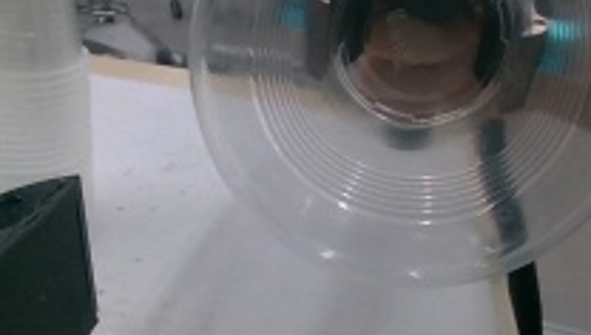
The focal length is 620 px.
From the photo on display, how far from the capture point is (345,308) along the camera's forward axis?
12.59 inches

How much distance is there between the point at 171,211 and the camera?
1.272ft

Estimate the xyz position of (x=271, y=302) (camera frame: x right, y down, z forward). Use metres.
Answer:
(-0.012, 0.070, 0.317)

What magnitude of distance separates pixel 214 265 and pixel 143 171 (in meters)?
0.120

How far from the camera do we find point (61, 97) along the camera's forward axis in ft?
1.072

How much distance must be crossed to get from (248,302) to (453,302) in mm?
114

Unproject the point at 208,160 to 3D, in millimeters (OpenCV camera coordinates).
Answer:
(-64, -5, 461)

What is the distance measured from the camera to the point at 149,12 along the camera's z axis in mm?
3136

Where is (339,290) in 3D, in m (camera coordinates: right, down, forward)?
(0.024, 0.068, 0.334)

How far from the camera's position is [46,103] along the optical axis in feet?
1.057

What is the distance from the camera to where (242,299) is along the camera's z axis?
12.45 inches

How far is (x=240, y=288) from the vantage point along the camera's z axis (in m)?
0.324

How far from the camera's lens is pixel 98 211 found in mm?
377

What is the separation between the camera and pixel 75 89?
0.335 metres
